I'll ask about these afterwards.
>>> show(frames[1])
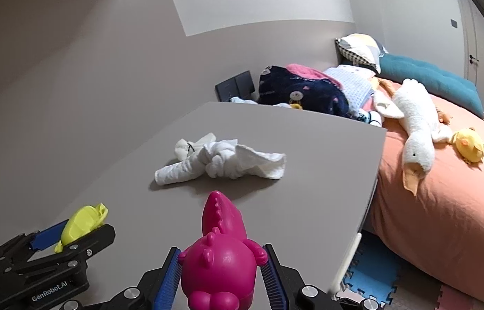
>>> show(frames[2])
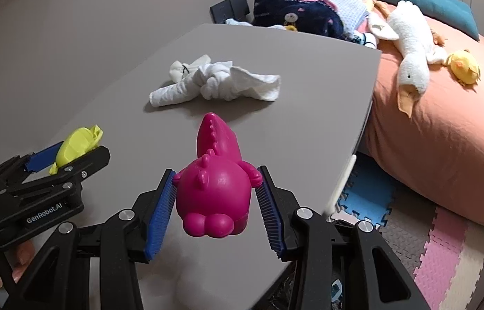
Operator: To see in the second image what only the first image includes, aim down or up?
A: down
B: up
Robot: B
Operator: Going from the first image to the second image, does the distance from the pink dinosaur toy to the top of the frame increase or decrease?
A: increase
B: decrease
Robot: B
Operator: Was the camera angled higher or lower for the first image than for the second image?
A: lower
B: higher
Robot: B
